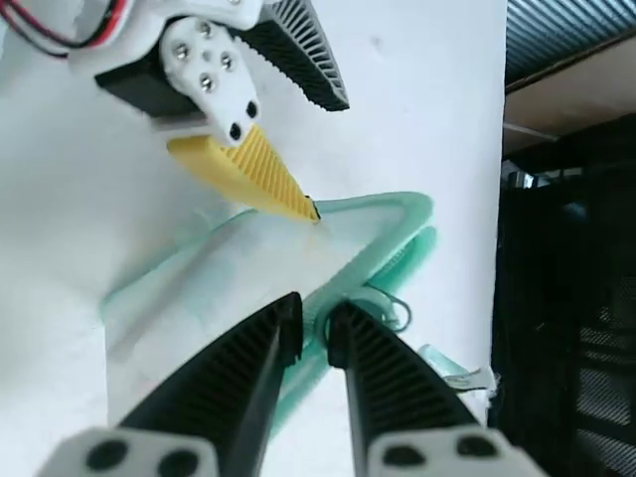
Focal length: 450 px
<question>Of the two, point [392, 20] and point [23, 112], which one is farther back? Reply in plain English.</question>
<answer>Between point [392, 20] and point [23, 112], the one lying at greater depth is point [392, 20].</answer>
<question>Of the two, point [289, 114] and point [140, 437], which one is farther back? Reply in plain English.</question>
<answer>Between point [289, 114] and point [140, 437], the one lying at greater depth is point [289, 114].</answer>
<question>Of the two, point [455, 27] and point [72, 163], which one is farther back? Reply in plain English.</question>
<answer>Between point [455, 27] and point [72, 163], the one lying at greater depth is point [455, 27].</answer>
